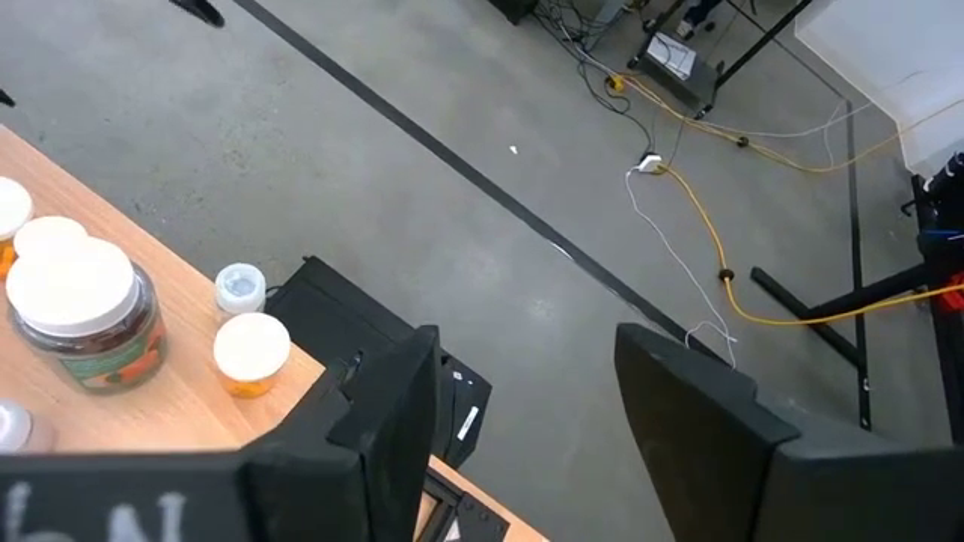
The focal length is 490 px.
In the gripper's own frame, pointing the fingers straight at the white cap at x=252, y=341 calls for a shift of 15.9 cm left and 9.4 cm down.
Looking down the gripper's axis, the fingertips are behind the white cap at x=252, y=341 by 18.0 cm.
